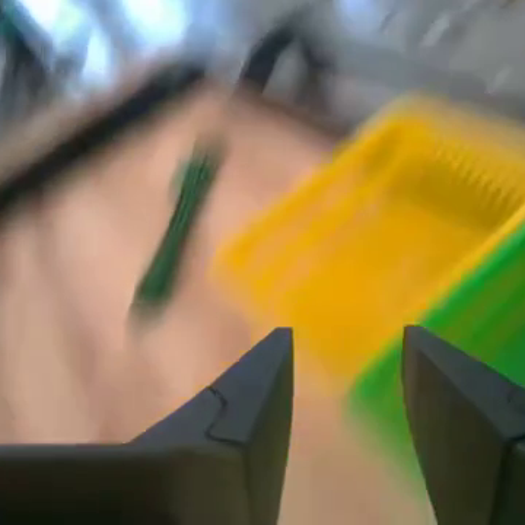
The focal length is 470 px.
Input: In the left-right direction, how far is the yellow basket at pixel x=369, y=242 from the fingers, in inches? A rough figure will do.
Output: 1 in right
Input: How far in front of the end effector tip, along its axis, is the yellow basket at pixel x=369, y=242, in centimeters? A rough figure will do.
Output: 18 cm
